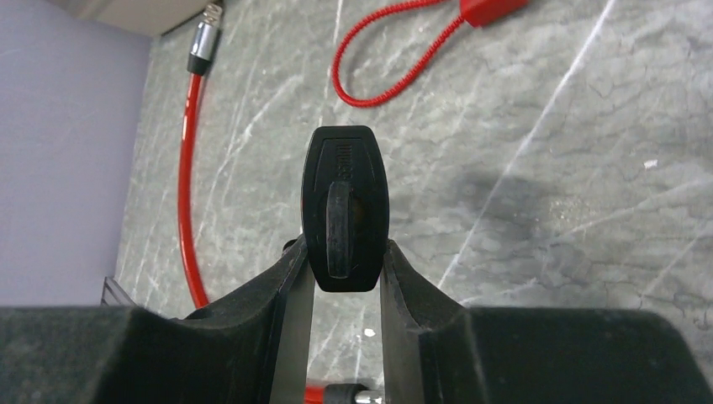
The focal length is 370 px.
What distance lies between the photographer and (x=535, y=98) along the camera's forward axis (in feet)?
0.581

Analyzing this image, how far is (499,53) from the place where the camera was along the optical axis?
0.192 meters

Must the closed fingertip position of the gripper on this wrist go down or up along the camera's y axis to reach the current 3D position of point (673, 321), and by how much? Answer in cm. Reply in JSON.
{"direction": "down", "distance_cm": 2.6}

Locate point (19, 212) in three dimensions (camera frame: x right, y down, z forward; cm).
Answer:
(-53.3, 1.9, 56.0)

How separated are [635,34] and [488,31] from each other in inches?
2.70

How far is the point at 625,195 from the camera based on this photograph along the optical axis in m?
0.148

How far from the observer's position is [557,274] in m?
0.162

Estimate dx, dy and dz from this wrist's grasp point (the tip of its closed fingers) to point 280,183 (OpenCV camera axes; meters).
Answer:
(-0.066, -0.034, 0.169)

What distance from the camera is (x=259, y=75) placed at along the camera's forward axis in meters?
0.363

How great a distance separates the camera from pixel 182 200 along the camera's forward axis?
44.3cm

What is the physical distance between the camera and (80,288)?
63.0 centimetres

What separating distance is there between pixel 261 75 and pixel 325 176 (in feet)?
0.925

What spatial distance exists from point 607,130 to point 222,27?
43.1cm

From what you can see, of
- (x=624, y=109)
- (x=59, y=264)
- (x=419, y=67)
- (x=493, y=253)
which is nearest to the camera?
(x=624, y=109)

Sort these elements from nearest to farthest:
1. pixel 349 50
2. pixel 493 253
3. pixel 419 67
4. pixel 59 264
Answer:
1. pixel 493 253
2. pixel 419 67
3. pixel 349 50
4. pixel 59 264

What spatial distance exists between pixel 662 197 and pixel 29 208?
0.771 m

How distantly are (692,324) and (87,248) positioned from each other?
2.562 ft

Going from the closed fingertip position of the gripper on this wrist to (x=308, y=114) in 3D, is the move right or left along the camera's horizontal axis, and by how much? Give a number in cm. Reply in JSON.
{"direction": "left", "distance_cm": 3.9}

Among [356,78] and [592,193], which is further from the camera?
[356,78]

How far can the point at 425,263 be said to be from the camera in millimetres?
210

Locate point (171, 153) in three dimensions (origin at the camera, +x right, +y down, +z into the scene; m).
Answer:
(-0.266, -0.065, 0.505)

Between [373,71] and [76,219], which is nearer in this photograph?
[373,71]

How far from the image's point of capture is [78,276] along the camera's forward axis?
24.66 inches

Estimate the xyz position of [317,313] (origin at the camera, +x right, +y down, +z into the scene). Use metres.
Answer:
(-0.033, 0.083, 0.267)

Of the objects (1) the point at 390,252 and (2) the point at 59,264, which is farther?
(2) the point at 59,264

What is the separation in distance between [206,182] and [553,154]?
0.369 m

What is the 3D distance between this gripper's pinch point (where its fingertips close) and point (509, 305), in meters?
0.087
